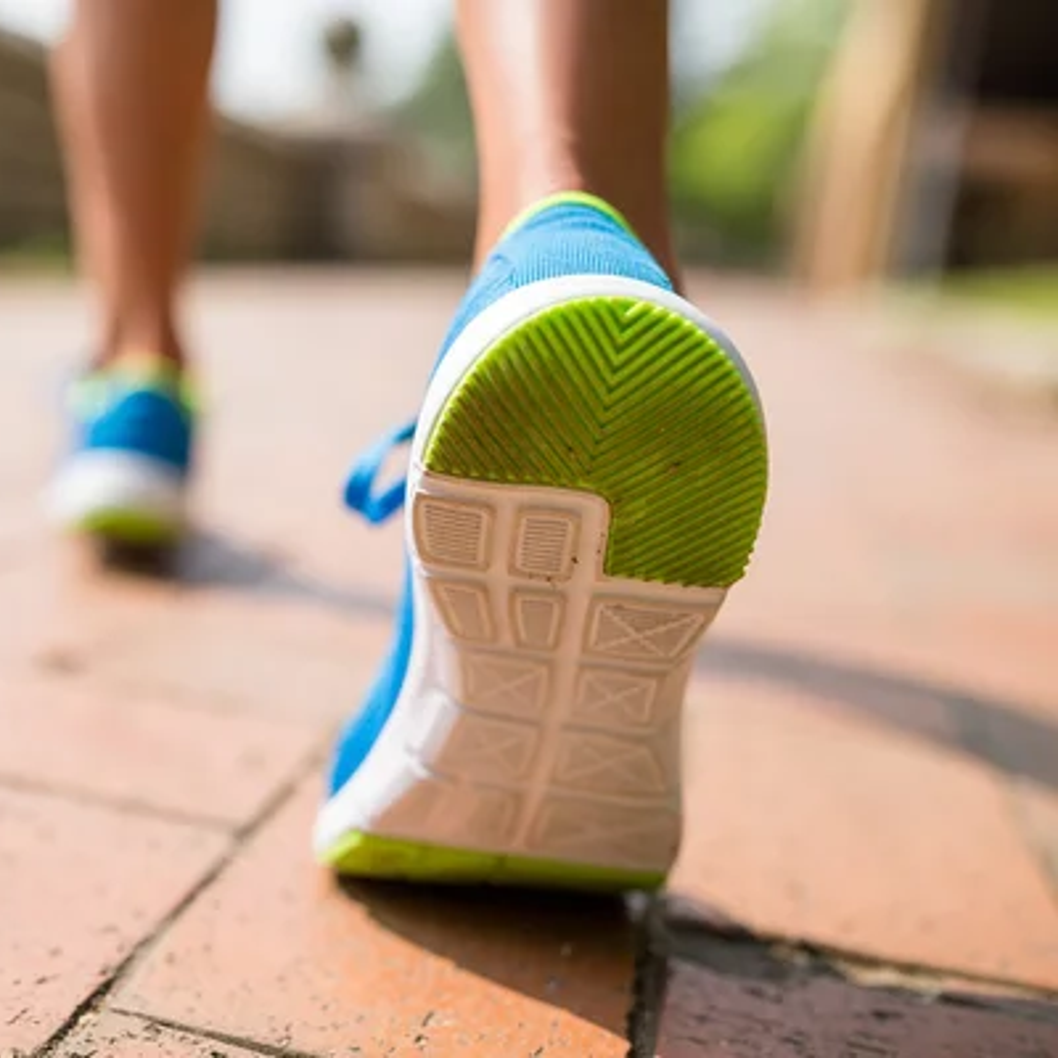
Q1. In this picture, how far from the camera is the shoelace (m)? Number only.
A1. 0.666

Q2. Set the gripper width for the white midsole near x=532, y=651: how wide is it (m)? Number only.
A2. 0.074

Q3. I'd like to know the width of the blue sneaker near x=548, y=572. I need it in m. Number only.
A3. 0.098

